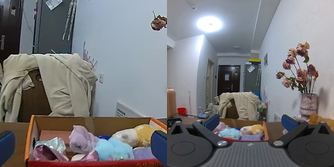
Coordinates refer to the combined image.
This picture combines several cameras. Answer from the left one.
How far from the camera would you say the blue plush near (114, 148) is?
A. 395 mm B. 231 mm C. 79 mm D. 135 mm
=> A
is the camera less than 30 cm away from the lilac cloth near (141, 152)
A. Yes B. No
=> B
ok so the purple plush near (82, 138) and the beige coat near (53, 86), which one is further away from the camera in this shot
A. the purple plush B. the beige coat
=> B
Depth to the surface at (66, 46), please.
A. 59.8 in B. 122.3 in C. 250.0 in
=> B
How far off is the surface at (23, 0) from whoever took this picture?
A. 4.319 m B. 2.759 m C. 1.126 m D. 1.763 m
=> A
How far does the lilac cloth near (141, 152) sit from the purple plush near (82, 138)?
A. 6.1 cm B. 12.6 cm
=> B
